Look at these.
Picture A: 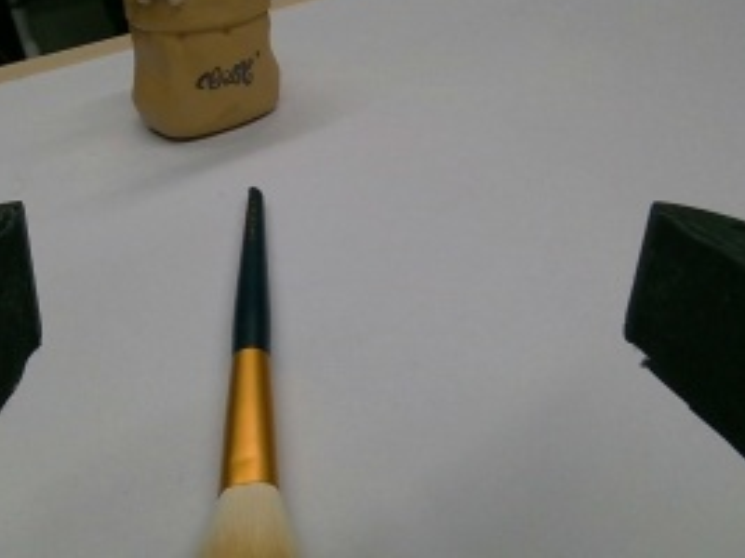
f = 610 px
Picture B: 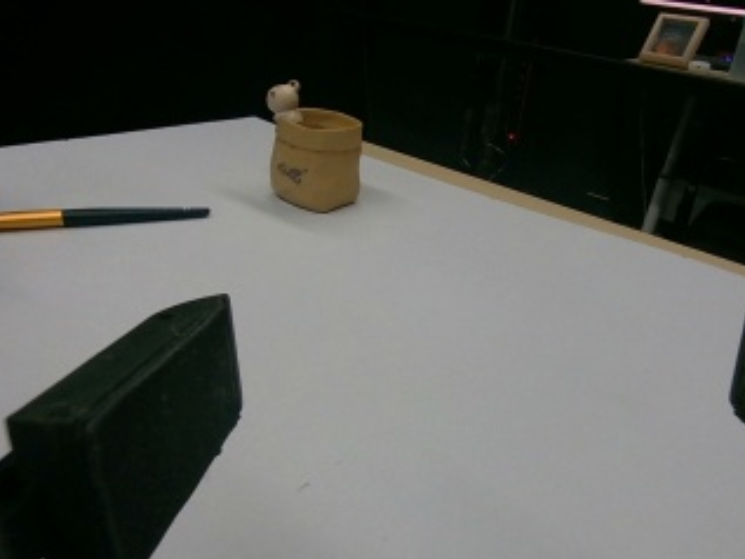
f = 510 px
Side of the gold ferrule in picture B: left.
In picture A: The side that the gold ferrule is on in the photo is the left.
